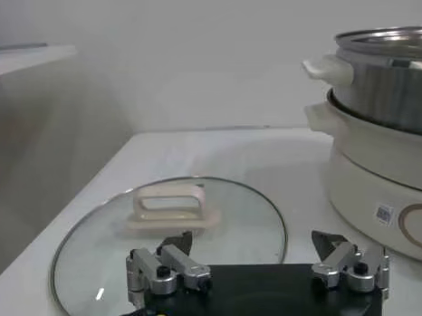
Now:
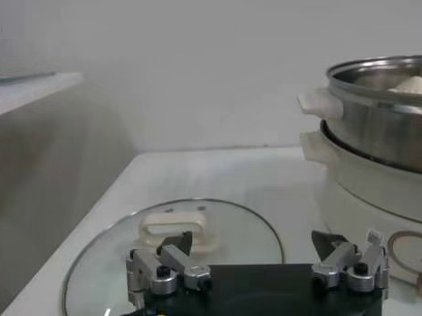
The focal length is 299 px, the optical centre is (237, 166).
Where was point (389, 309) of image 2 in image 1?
[399, 287]
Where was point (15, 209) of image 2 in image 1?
[10, 191]
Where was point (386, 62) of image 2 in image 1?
[398, 33]
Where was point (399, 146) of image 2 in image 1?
[416, 108]
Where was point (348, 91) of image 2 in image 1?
[359, 53]
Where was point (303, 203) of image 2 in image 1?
[307, 182]
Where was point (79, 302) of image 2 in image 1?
[68, 278]
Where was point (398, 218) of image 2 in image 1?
[411, 190]
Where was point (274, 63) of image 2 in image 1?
[278, 39]
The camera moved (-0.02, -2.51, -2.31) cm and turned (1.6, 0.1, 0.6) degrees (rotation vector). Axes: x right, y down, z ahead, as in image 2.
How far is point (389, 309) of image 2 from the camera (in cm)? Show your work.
Same point in image 1: (399, 287)
Lens distortion: small
Without the rotation = (399, 287) rotated by (-1.6, -0.1, -0.6) degrees = (402, 295)
Parallax in y = 295 - 309 = -14 px
Pixels from centre = 295 - 166 = 129 px
Depth = (focal length × move down - pixels from centre × move ahead) / parallax = (299 × (-2.51) - 129 × (-2.31)) / (-14) = (-750.49 - (-297.99)) / (-14) = -452.5 / (-14) = 32.3 cm
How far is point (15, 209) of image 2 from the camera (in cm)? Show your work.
Same point in image 1: (10, 191)
Lens distortion: small
Without the rotation = (10, 191) rotated by (-1.6, -0.1, -0.6) degrees = (9, 202)
Parallax in y = 202 - 209 = -7 px, too small to triangulate
Estimated depth ≈ 85.5 cm
